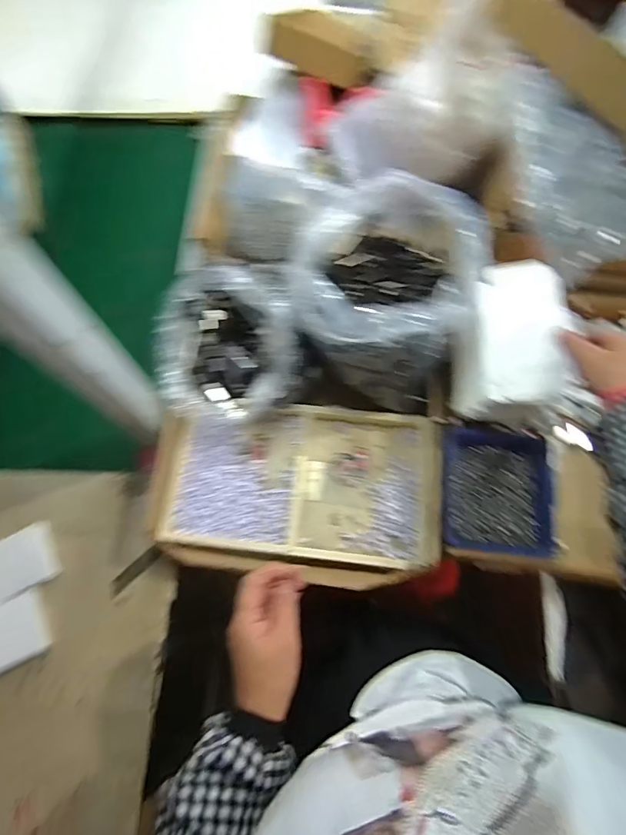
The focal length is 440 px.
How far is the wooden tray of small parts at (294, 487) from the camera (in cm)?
56.4
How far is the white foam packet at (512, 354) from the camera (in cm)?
53.4
